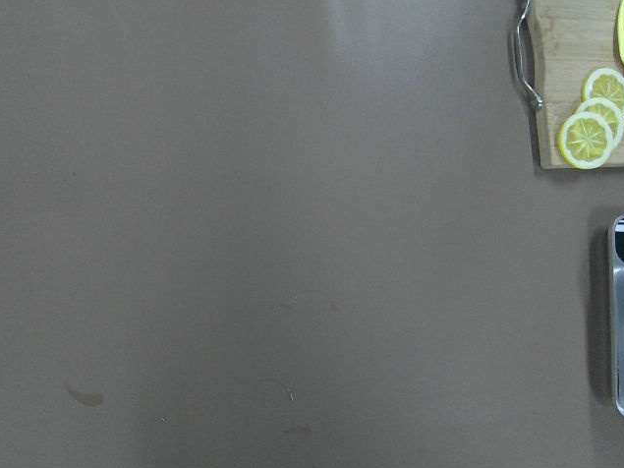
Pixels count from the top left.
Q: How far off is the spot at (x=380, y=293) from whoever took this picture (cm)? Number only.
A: 43.1
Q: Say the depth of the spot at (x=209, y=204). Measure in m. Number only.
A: 0.406
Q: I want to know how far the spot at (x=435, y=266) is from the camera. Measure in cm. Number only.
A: 44.3
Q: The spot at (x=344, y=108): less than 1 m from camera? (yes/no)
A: yes
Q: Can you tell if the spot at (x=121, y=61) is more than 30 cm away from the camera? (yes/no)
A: yes
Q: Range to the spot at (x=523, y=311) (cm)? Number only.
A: 45.8
